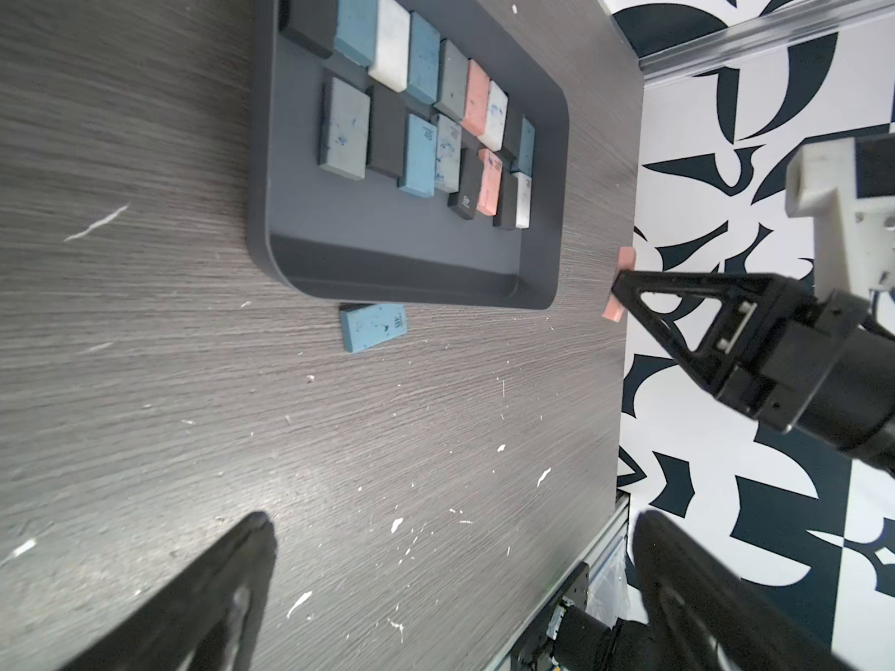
State whether the fingertips appear to the right or left of the pink eraser at pixel (490, 161) in the image.
left
Please indicate whether the robot's gripper is to the left or right of the blue eraser at pixel (371, 325) in the image.
right
The pink eraser at pixel (490, 161) stays where it is. Does the blue eraser at pixel (371, 325) need to move up or down in the image to get there?
up
Does a 500 millimeters forward stroke of the gripper leave the fingertips short of the pink eraser at pixel (490, 161)?
No.
